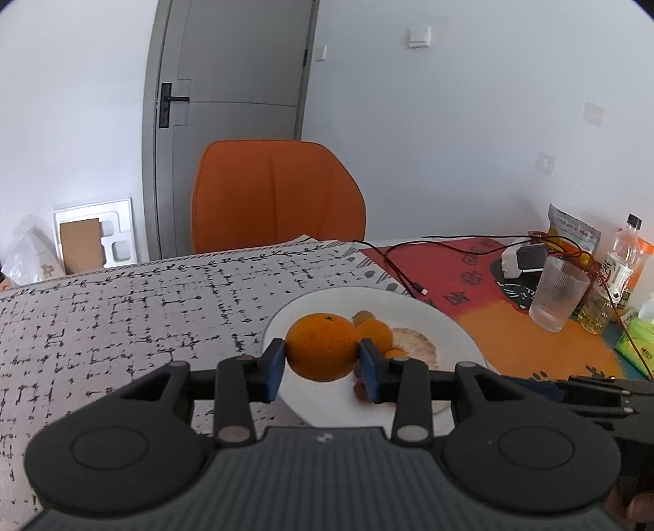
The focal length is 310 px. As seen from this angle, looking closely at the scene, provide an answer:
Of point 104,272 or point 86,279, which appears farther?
point 104,272

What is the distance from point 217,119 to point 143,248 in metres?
0.79

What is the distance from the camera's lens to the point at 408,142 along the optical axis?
0.99 meters

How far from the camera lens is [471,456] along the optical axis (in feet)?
0.16

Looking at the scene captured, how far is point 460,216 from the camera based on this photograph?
87.0 centimetres

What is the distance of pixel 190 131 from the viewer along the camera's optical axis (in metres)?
1.31

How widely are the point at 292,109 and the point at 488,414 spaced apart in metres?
1.77

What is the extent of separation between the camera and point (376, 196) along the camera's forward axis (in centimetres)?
119.9

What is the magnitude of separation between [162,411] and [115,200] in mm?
1636

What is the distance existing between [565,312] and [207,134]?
5.266 ft

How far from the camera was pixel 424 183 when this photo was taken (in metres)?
0.97

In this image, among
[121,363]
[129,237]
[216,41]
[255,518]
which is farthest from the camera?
[129,237]

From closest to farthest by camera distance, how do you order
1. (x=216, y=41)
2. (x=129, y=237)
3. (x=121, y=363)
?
(x=121, y=363) < (x=216, y=41) < (x=129, y=237)

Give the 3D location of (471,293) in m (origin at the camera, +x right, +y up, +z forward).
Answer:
(0.241, -0.034, 0.460)

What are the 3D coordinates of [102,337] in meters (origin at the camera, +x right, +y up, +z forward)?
(-0.234, -0.068, 0.252)

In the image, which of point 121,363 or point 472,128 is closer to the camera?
point 121,363

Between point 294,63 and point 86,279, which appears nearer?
point 86,279

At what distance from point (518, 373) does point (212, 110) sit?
161.0 cm

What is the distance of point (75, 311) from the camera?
0.910ft

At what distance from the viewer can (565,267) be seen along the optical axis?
1.258ft

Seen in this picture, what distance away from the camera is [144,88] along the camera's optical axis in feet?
3.54

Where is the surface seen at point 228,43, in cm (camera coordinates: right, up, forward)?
(-49.0, 117.3, 116.8)

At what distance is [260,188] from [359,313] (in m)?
0.51
